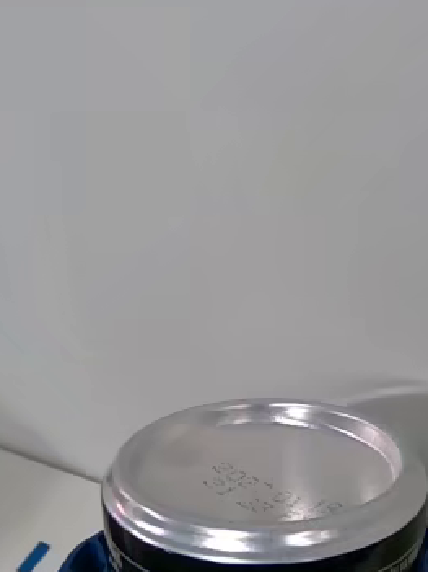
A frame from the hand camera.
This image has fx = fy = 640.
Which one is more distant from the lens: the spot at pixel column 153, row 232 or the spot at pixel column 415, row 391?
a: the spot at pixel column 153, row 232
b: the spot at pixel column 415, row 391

a

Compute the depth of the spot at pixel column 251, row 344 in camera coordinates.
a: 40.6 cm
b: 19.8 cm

a

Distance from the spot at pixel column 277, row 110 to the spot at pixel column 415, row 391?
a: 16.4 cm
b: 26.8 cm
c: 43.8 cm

a

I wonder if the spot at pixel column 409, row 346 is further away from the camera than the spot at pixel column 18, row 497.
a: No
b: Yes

a

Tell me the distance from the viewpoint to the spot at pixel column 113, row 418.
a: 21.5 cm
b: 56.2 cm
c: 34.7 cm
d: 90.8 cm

b

